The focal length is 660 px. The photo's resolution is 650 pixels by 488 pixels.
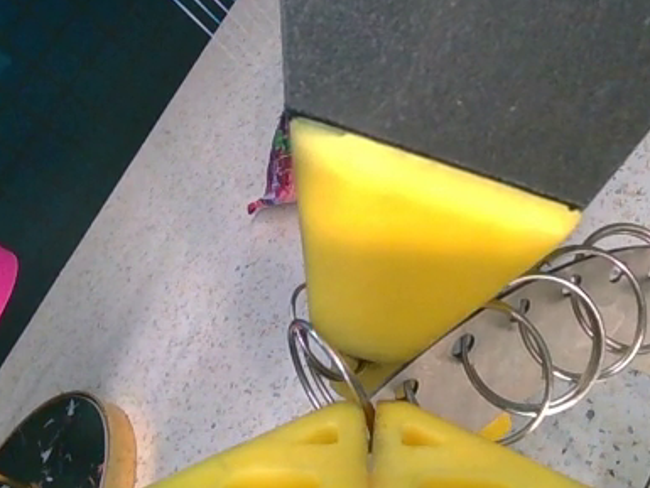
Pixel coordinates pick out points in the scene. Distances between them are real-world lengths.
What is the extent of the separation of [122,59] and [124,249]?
20.8 cm

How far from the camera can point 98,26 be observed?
63.8 centimetres

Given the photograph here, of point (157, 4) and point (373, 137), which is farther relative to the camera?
point (157, 4)

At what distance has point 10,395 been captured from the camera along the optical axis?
1.828 ft

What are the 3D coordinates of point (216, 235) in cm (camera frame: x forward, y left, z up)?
(49.2, 7.9, 0.7)

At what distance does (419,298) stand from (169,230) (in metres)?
0.478

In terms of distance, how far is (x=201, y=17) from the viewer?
0.715 metres

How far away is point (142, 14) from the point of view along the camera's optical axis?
668mm

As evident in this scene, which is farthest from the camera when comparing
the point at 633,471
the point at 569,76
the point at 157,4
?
the point at 157,4

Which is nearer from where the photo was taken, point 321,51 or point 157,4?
point 321,51

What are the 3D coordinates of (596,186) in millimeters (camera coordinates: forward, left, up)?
(72, -31, 7)

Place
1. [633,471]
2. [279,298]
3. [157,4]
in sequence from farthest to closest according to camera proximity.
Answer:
1. [157,4]
2. [279,298]
3. [633,471]

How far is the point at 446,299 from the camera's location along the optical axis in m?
0.085

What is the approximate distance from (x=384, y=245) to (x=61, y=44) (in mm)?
621

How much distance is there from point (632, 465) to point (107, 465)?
0.944 feet

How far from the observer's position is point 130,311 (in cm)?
51.1

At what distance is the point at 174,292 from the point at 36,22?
0.999 ft

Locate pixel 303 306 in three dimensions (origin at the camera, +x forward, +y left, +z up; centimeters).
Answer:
(39.4, 1.2, -3.6)

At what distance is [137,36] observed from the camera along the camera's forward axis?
2.187 ft

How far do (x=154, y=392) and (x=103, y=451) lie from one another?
0.161 feet

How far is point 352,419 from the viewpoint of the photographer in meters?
0.085

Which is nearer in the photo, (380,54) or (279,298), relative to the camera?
(380,54)

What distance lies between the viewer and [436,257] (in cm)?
8.0
